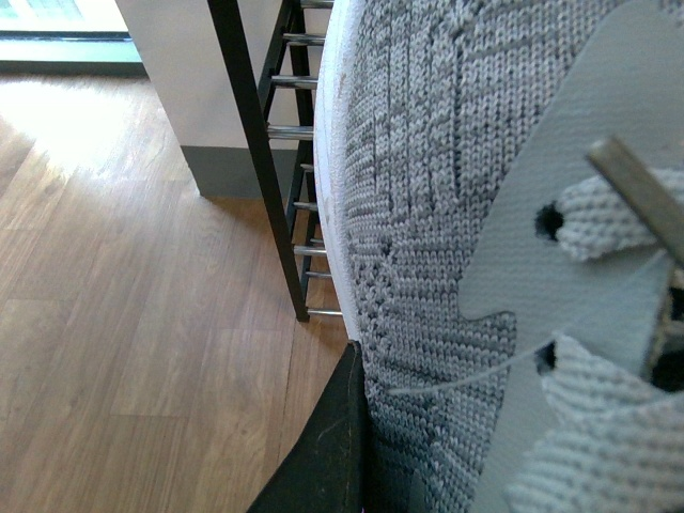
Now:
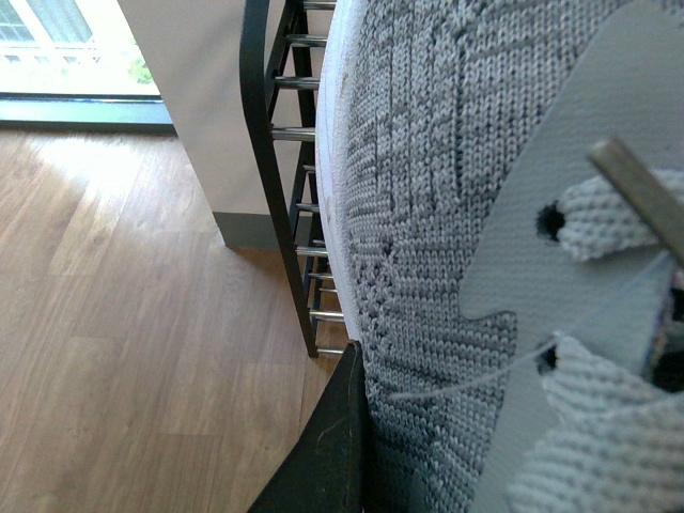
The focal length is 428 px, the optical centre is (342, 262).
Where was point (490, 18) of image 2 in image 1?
moved
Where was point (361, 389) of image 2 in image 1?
on the gripper
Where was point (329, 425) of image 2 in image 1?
on the gripper
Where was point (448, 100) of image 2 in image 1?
moved
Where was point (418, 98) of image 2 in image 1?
moved
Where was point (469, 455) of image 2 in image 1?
on the gripper
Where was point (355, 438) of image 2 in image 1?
on the gripper
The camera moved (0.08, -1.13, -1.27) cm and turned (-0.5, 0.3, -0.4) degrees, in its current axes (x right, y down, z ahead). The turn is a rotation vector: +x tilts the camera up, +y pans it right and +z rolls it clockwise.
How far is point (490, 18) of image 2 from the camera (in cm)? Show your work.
Match in image 1: it moved, so can't triangulate
Depth by eye ≈ 6.4 cm
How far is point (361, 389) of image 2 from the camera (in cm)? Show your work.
Match in image 1: it moves with the camera, so can't triangulate
Depth by eye ≈ 7.8 cm
